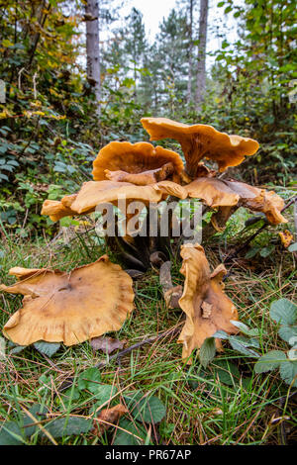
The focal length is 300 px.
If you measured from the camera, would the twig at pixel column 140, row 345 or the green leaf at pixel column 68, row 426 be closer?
green leaf
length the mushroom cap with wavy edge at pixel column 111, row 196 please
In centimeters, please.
11.6
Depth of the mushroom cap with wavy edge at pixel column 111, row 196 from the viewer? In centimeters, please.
24.0
